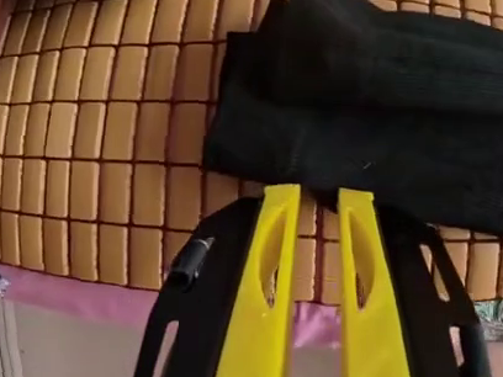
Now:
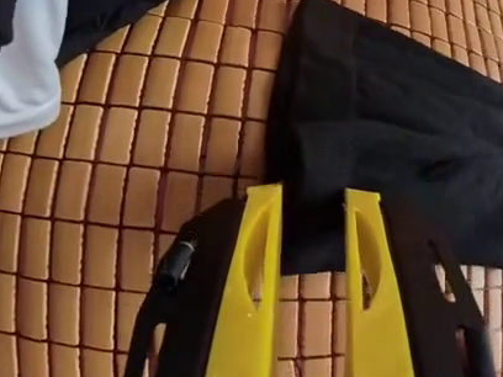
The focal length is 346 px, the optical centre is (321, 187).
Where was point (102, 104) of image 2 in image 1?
out of view
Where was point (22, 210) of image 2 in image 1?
[179, 38]
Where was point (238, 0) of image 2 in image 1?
out of view
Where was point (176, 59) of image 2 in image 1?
out of view
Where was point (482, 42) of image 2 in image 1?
out of view
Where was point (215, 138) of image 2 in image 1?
out of view
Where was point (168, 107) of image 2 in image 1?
out of view
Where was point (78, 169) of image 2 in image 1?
out of view
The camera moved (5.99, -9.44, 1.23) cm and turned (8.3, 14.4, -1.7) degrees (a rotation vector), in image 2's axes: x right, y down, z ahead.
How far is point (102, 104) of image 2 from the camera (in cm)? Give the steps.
Match in image 1: out of view, so can't triangulate
Depth by eye ~ 22.2 cm
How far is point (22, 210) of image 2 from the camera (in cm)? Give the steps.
Match in image 1: (179, 38)
Lens distortion: too large to triangulate
Depth by eye ~ 19.2 cm
